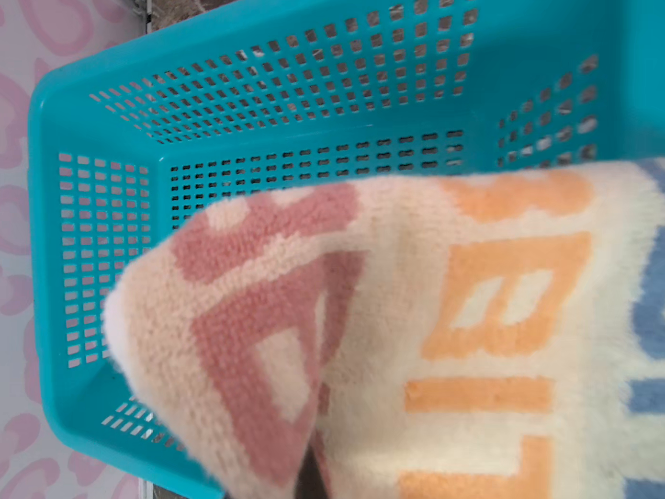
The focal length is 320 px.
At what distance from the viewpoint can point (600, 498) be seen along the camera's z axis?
0.110 m

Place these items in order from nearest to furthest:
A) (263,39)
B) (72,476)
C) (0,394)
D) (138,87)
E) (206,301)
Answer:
(206,301)
(263,39)
(138,87)
(0,394)
(72,476)

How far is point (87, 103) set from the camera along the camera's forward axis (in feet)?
0.709

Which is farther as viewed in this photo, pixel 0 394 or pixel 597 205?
pixel 0 394

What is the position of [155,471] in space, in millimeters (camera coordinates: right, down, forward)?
(-115, 136, 190)

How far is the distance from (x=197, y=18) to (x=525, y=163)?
0.191m

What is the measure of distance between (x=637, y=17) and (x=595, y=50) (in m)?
0.013

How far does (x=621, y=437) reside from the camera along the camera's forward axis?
105mm

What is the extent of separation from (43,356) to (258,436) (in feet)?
0.879

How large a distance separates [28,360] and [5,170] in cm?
16.4

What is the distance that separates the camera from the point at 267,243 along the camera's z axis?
0.225ft

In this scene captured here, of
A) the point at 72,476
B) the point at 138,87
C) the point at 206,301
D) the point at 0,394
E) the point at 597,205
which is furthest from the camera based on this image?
the point at 72,476

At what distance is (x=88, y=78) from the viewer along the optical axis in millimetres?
195

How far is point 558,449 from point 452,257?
6.7 centimetres

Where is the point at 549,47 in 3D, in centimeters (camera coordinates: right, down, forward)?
(9.1, -8.2, 16.2)

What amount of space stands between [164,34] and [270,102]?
7.6cm

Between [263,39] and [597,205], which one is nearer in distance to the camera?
[597,205]

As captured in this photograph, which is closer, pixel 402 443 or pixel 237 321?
pixel 237 321

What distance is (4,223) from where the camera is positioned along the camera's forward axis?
0.232 metres

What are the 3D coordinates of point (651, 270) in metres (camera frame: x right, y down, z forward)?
(0.075, 0.005, 0.093)

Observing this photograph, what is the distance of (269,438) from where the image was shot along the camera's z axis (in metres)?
0.060

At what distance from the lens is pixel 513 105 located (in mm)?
198

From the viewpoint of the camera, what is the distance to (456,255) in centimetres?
8.8
